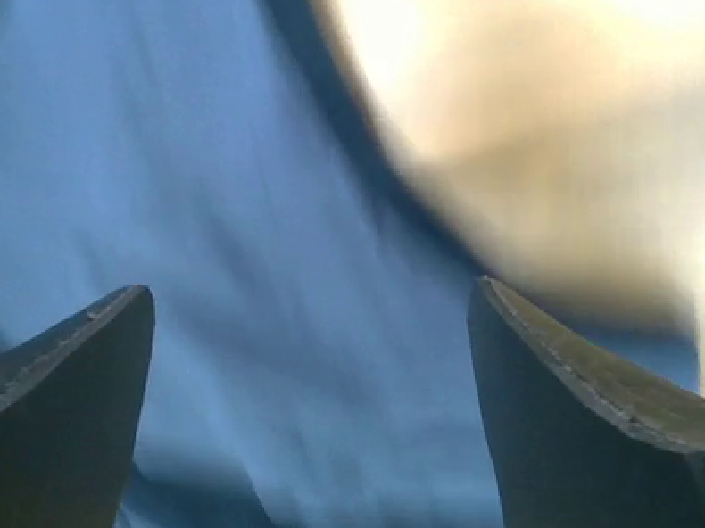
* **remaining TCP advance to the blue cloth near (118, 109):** 107 mm
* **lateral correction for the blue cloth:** left
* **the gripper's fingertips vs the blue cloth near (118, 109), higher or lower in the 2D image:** lower
